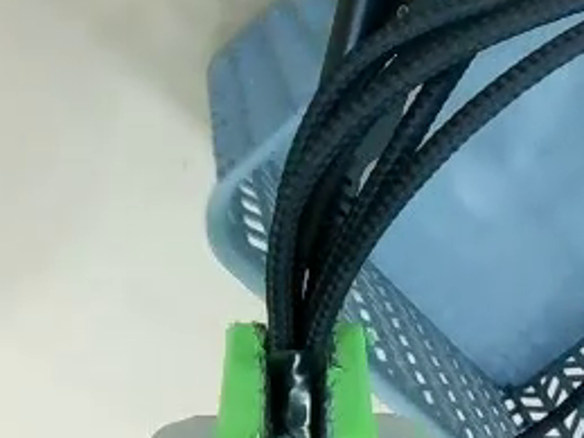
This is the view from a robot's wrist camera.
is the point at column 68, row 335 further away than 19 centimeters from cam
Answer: yes
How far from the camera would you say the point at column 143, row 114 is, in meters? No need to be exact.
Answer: It's roughly 0.35 meters from the lens.
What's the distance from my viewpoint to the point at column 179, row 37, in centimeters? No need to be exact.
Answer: 33 centimeters from the camera.
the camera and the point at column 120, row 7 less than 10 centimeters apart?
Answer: no
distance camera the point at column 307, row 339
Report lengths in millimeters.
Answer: Looks like 135 millimeters.
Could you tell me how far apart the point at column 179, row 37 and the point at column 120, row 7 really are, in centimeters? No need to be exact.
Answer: Around 3 centimeters, point to point.
